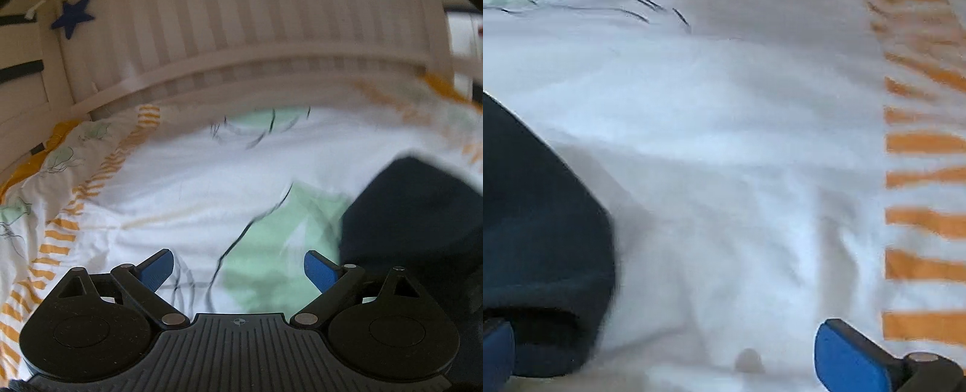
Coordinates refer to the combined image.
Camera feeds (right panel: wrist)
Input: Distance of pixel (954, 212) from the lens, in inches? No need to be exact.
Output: Close to 10 in.
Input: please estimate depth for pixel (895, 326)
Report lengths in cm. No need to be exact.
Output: Its depth is about 21 cm.
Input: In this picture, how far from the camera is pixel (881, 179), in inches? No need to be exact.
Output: Somewhere near 11 in.
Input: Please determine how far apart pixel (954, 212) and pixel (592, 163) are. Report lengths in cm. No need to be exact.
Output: Close to 20 cm.
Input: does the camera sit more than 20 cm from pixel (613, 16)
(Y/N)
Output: Y
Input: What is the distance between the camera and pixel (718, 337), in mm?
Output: I'd estimate 204 mm.
